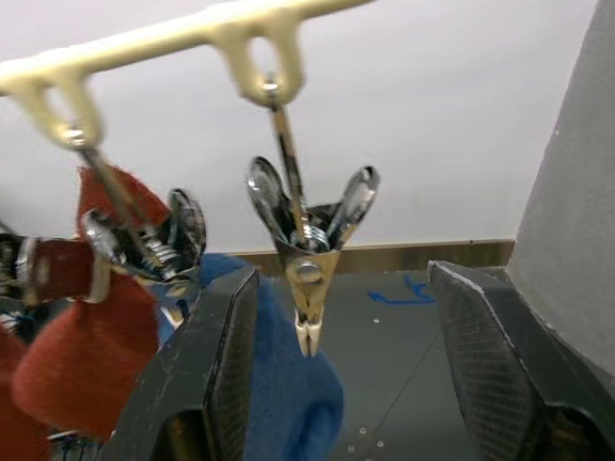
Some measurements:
<question>Kindly provide the distance between point (199, 308) and point (214, 398). Answer in centimetres.</question>
<answer>2.1 cm.</answer>
<question>Need depth of point (199, 308) from the camera. Answer in centimetres.</question>
<answer>7.9 cm.</answer>
<question>What distance is point (547, 344) from the camera at? Answer in centimetres.</question>
<answer>6.7 cm.</answer>
<question>Need depth of point (540, 451) from the camera. Answer in centimetres.</question>
<answer>6.2 cm.</answer>
